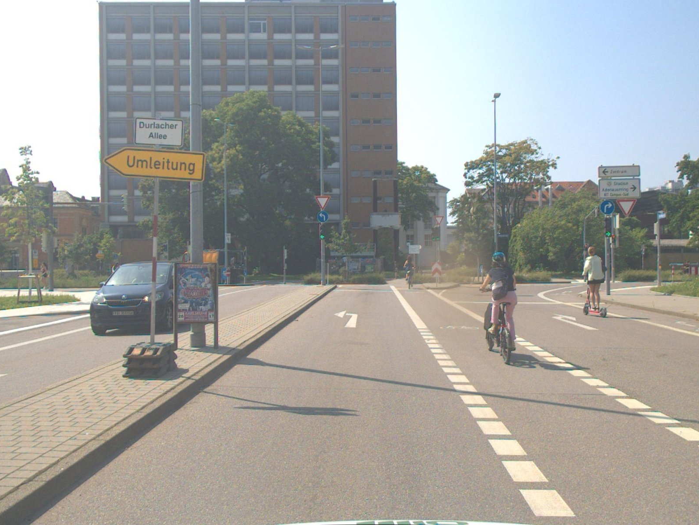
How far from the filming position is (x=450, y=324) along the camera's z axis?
54.7 feet

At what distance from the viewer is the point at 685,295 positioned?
26344 millimetres

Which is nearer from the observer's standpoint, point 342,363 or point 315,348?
point 342,363

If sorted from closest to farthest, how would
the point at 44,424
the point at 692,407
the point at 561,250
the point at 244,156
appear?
the point at 44,424 < the point at 692,407 < the point at 561,250 < the point at 244,156

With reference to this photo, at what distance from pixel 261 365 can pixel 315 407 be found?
8.96 feet

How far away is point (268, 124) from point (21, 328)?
60368mm

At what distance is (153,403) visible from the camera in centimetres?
695

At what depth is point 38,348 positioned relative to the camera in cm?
1292

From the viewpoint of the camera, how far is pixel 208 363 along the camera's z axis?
9236 millimetres

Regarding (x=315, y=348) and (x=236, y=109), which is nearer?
(x=315, y=348)

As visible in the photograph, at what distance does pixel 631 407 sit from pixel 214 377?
195 inches

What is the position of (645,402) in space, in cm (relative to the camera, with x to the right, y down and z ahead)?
(332, 149, 781)

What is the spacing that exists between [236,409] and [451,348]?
19.1ft

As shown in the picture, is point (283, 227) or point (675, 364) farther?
point (283, 227)

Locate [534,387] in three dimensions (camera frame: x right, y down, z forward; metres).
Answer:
(2.29, 1.47, 8.67)

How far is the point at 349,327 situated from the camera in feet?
51.9

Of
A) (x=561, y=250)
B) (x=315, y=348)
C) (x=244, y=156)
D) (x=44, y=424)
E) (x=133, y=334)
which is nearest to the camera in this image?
(x=44, y=424)

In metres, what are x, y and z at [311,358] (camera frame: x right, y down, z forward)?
(-0.58, 1.40, 10.81)

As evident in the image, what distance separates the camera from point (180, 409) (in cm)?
724

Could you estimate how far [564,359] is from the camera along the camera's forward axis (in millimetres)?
11163

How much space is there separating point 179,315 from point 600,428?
6.67 metres

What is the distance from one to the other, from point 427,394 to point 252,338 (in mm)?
4831

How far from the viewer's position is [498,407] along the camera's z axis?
7473 mm
